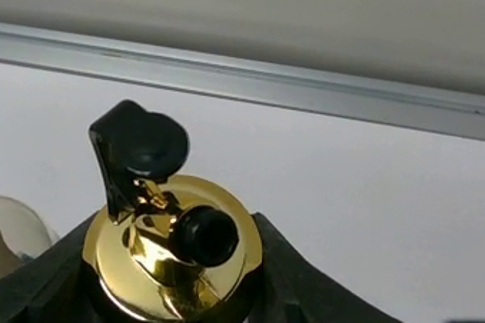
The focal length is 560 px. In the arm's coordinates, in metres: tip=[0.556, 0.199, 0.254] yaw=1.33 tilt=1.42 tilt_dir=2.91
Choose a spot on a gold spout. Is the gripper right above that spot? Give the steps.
Gold spout: at (160, 266)
Where the gripper would land: (178, 226)
Error right in the picture ≈ 0.002 m
Error up in the picture ≈ -0.022 m
Picture right, in the arm's axes = (cos(yaw), sin(yaw)) = (cos(1.33), sin(1.33)) = (0.238, 0.971)
Picture up, in the arm's axes = (-sin(yaw), cos(yaw)) = (-0.971, 0.238)
Move = error right × picture right + error up × picture up = 0.002 × (0.238, 0.971) + (-0.022) × (-0.971, 0.238) = (0.022, -0.003) m
Target = tip + move = (0.556, 0.199) + (0.022, -0.003) = (0.578, 0.196) m
Distance to move = √(0.022² + (-0.003)²) = 0.022 m
Lined up (within 0.02 m)? 0.022 ≥ 0.02, so no
